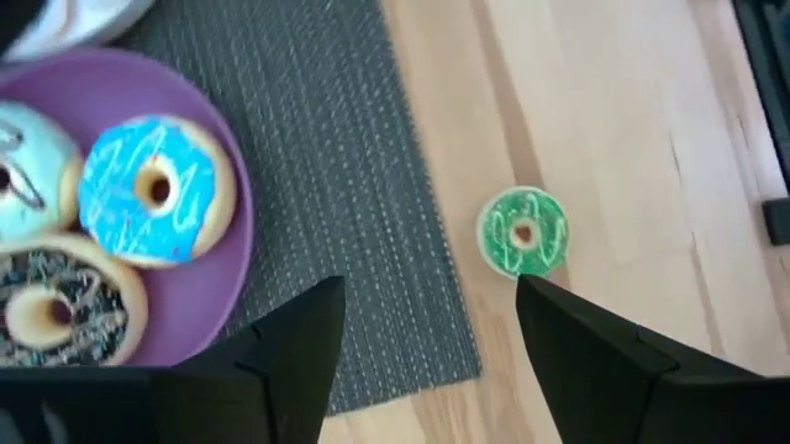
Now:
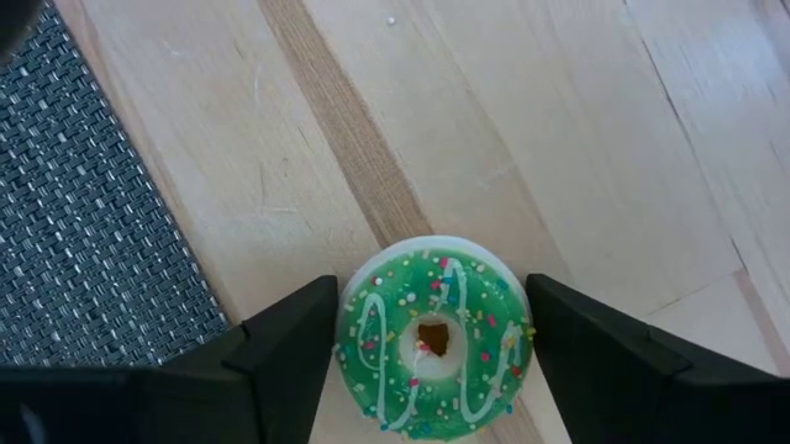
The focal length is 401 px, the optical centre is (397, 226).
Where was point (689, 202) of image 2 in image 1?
[673, 210]
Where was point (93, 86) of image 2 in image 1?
[404, 98]
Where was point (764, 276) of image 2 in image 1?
[704, 253]
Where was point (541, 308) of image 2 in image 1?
on the gripper
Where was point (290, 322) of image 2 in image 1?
on the gripper
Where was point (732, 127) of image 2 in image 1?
[699, 179]
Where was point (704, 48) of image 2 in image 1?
[691, 141]
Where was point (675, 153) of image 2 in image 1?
[670, 185]
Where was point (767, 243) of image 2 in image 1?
[707, 237]
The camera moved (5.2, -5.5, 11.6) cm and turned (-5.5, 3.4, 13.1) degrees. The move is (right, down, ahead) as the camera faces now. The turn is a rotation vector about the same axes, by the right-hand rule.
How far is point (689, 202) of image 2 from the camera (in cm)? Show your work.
Same point in image 1: (673, 210)
Lens distortion: small
Without the rotation = (673, 210) rotated by (5.5, -3.4, -13.1) degrees = (629, 114)
Disparity in y = 114 - 202 = -88 px
Pixels from centre = 114 - 226 = -112 px
Depth = (focal length * move down - pixels from centre * move ahead) / disparity = (401 * (-5.5) - (-112) * 11.6) / (-88) = (-2205.5 - (-1299.2)) / (-88) = -906.3 / (-88) = 10.3 cm
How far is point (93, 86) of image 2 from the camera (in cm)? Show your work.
Same point in image 1: (404, 98)
Lens distortion: small
Without the rotation = (404, 98) rotated by (5.5, -3.4, -13.1) degrees = (345, 59)
Disparity in x = 345 - 93 = 252 px
Pixels from centre = 345 - 397 = -52 px
Depth = (focal length * move right - pixels from centre * move ahead) / disparity = (401 * 5.2 - (-52) * 11.6) / 252 = (2085.2 - (-603.2)) / 252 = 2688.4 / 252 = 10.7 cm
